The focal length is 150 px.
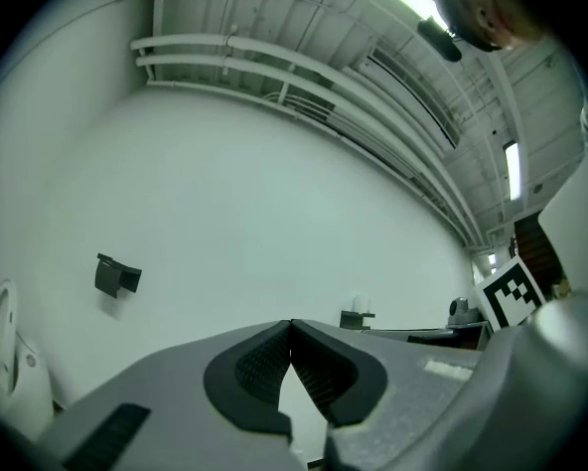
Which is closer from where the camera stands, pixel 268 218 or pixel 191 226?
pixel 191 226

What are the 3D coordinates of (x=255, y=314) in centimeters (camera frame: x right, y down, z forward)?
(-16.6, 34.4, 59.2)

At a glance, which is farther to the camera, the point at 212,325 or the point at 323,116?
the point at 323,116

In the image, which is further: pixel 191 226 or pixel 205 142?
pixel 205 142

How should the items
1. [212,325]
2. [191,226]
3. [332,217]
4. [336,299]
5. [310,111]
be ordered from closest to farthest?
[212,325]
[191,226]
[336,299]
[332,217]
[310,111]

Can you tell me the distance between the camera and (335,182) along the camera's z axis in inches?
42.90

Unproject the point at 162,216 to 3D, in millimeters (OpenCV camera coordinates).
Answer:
(-618, -98, 569)

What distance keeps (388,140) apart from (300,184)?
1055 mm

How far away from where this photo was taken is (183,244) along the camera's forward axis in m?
0.572

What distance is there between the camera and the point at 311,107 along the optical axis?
1.118 metres

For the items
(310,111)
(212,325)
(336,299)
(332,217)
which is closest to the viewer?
(212,325)

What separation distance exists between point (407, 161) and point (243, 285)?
6.412 ft

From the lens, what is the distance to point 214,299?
55.0 centimetres

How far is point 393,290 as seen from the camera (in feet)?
3.128

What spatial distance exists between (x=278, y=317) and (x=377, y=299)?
67.5 cm

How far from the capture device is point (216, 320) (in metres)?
0.523

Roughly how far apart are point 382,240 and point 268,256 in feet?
2.968

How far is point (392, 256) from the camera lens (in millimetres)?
1072

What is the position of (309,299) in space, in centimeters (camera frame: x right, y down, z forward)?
(7.7, 31.9, 70.6)

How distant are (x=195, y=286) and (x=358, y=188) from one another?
130.1 cm

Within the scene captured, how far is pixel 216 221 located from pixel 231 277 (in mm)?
279

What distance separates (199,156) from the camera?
29.19 inches

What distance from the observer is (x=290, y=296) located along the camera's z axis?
0.679 metres
